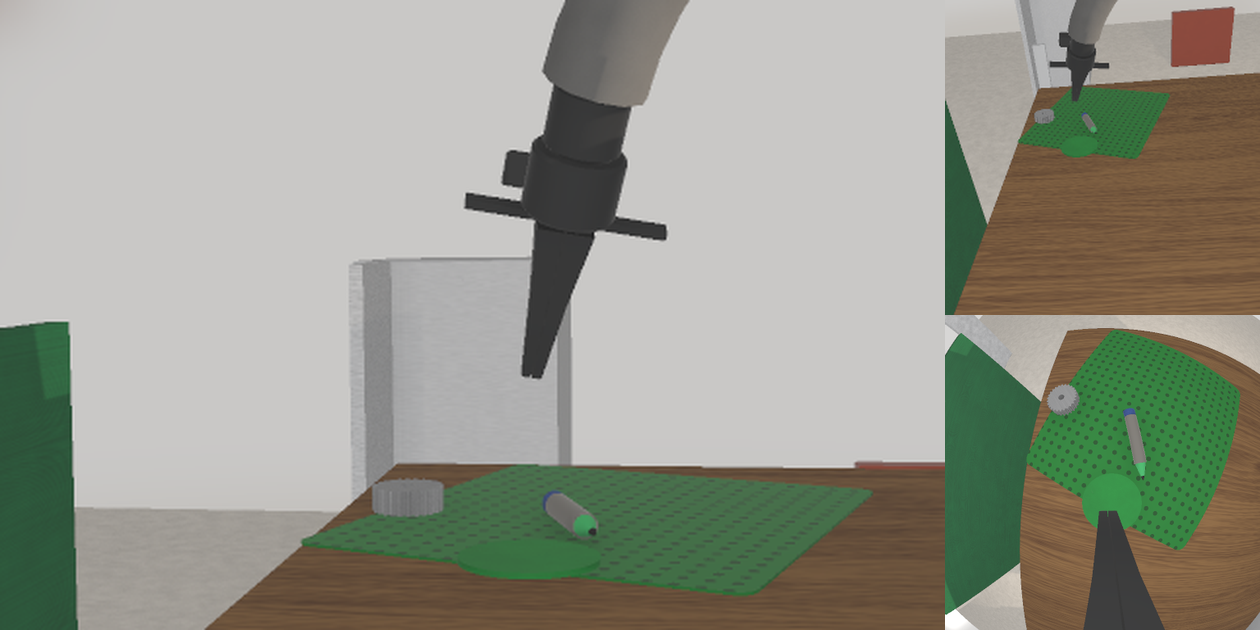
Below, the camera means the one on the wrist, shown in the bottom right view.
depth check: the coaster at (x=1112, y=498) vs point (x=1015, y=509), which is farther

Point (x=1015, y=509), I'd say.

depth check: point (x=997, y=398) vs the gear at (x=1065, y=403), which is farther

Point (x=997, y=398), I'd say.

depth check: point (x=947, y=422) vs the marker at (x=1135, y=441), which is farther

Point (x=947, y=422), I'd say.

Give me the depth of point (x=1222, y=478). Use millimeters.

Estimated at 213 millimeters.

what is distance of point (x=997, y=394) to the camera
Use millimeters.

About 437 millimeters.

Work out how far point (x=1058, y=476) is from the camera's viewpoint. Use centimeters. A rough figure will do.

About 24 centimeters.

